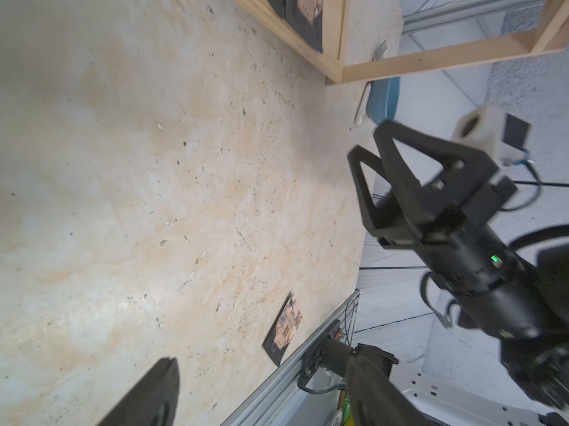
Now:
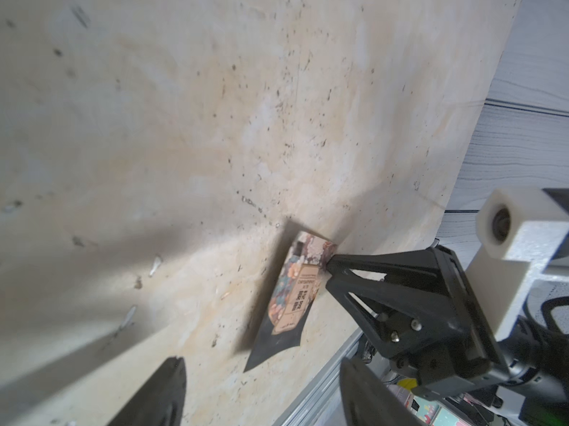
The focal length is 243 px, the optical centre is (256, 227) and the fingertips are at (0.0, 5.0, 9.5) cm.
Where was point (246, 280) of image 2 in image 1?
[235, 275]
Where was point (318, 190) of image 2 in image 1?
[270, 234]
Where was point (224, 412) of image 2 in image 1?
[215, 365]
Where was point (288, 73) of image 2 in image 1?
[258, 182]
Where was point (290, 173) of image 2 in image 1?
[257, 223]
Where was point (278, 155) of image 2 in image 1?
[252, 214]
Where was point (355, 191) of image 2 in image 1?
[290, 238]
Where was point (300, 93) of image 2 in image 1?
[262, 189]
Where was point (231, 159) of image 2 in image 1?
[235, 214]
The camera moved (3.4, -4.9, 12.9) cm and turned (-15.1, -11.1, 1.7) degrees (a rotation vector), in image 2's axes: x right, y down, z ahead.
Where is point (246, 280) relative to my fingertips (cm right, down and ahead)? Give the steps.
Match in image 1: (235, 275)
Lens distortion: small
Corrected for the turn = (235, 275) rotated by (15.1, 11.1, -1.7) degrees = (283, 210)
Parallax in y = 210 − 280 = -70 px
Pixels from centre = 210 − 227 = -17 px
Depth = (focal length × move down − pixels from centre × move ahead) ÷ parallax = (243 × (-4.9) − (-17) × 12.9) ÷ (-70) = (-1190.7 − (-219.3)) ÷ (-70) = -971.4 ÷ (-70) = 13.9 cm
Right of the camera ≈ -0.5 cm
Down from the camera ≈ 2.9 cm
From the fingertips = (right, down, depth) − fingertips = (-0.5, 2.9, 13.9) − (0.0, 5.0, 9.5) = (-0.5, -2.1, 4.4) cm
If I closed now, would that point be between the fingertips? no
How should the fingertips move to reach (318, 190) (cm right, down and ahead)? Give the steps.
Match in image 1: (270, 234)
Lens distortion: small, but non-square pixels can throw off triangulation
Depth by eye ≈ 15.6 cm
Right of the camera ≈ 4.0 cm
Down from the camera ≈ -2.2 cm
From the fingertips = (right, down, depth) − fingertips = (4.0, -2.2, 15.6) − (0.0, 5.0, 9.5) = (4.0, -7.2, 6.1) cm
If I closed now, would that point be between the fingertips? no
